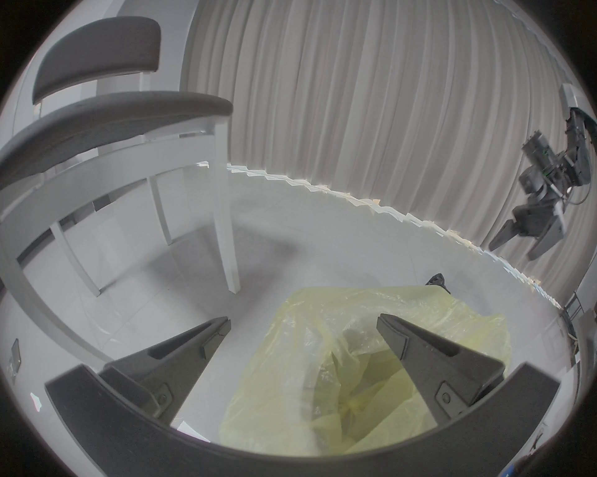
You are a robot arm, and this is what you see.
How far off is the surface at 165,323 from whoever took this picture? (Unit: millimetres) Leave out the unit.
306
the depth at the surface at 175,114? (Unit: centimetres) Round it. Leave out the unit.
12
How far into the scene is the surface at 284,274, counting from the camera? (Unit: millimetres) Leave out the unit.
514
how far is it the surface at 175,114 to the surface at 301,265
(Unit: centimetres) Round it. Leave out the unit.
52
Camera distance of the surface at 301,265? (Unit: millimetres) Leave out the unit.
560
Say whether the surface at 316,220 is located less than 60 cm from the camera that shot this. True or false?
false
